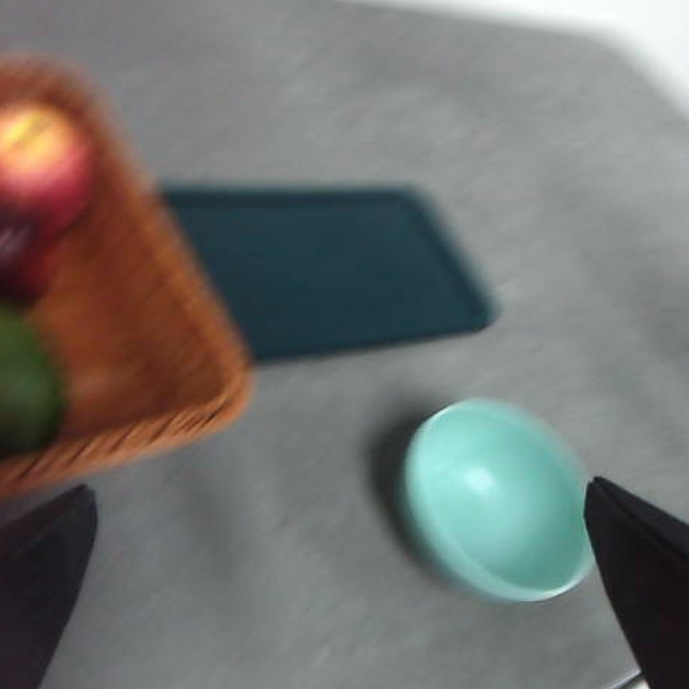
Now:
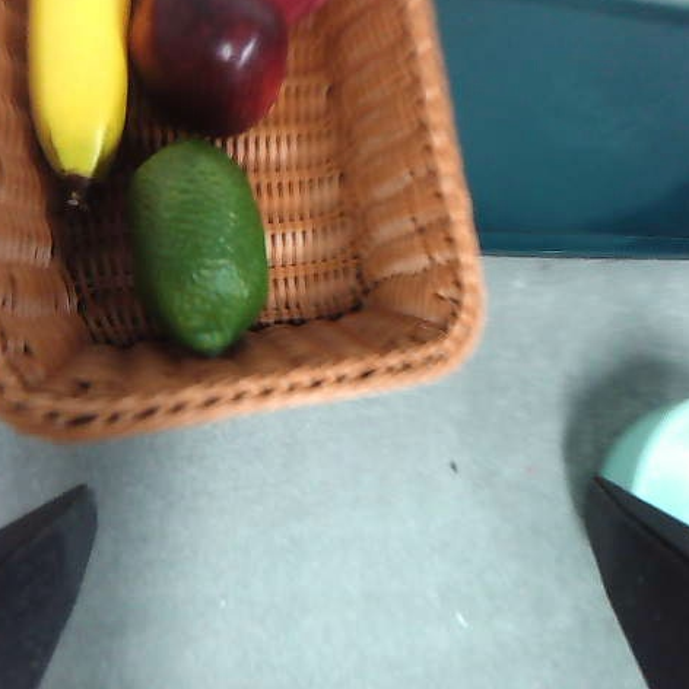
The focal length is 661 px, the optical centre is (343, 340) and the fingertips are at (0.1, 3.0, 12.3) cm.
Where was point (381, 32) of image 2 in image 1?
[121, 226]
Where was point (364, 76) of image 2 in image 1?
[118, 257]
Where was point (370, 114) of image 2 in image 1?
[130, 279]
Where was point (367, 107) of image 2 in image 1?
[127, 274]
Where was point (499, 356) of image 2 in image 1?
[296, 435]
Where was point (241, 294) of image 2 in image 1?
[44, 399]
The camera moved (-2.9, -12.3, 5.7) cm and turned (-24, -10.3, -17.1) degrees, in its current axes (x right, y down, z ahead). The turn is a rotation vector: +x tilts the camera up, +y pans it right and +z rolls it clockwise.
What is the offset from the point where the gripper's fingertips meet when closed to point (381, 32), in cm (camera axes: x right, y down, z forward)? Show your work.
In image 1: (121, 226)
Lens distortion: small
Without the rotation = (121, 226) rotated by (24, 10.3, 17.1) degrees = (311, -143)
Disparity in y = -143 - 32 = -175 px
Pixels from centre = -143 - 340 = -483 px
Depth = (focal length * move down - pixels from centre * move ahead) / disparity = (661 * (-12.3) - (-483) * 5.7) / (-175) = (-8130.3 - (-2753.1)) / (-175) = -5377.2 / (-175) = 30.7 cm
Right of the camera = (x - centre x) * depth / focal length = (381 - 343) * 30.7 / 661 = 1.8 cm
Down from the camera = (y - centre y) * depth / focal length = (32 - 340) * 30.7 / 661 = -14.3 cm
From the fingertips = (right, down, depth) - fingertips = (1.8, -14.3, 30.7) - (0.1, 3.0, 12.3) = (1.7, -17.3, 18.4) cm
Between the fingers? no
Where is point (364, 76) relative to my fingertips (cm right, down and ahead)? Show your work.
In image 1: (118, 257)
Lens distortion: small
Without the rotation = (118, 257) rotated by (24, 10.3, 17.1) degrees = (300, -102)
Disparity in y = -102 - 76 = -178 px
Pixels from centre = -102 - 340 = -442 px
Depth = (focal length * move down - pixels from centre * move ahead) / disparity = (661 * (-12.3) - (-442) * 5.7) / (-178) = (-8130.3 - (-2519.4)) / (-178) = -5610.9 / (-178) = 31.5 cm
Right of the camera = (x - centre x) * depth / focal length = (364 - 343) * 31.5 / 661 = 1.0 cm
Down from the camera = (y - centre y) * depth / focal length = (76 - 340) * 31.5 / 661 = -12.6 cm
From the fingertips = (right, down, depth) - fingertips = (1.0, -12.6, 31.5) - (0.1, 3.0, 12.3) = (0.9, -15.6, 19.2) cm
Between the fingers? no
